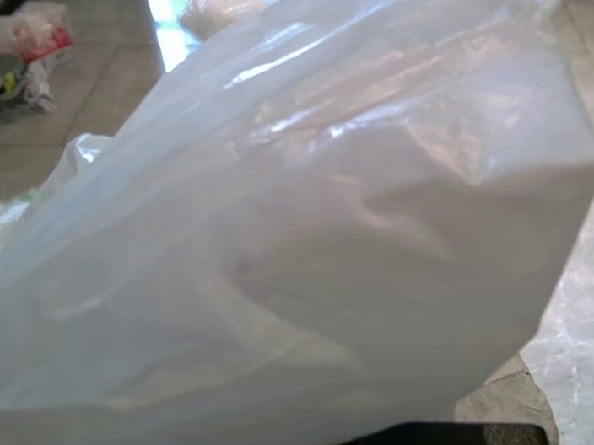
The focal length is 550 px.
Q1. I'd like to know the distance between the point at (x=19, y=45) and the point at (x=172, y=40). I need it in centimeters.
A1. Looks like 35.9 centimeters.

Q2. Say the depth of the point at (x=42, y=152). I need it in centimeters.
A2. About 114.5 centimeters.

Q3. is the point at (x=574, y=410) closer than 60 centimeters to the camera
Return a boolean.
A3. false

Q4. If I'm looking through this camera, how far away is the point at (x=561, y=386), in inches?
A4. 30.2 inches or so.

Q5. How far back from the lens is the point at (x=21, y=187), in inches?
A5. 42.2 inches or so.

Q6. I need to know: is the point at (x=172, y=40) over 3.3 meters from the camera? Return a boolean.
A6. false

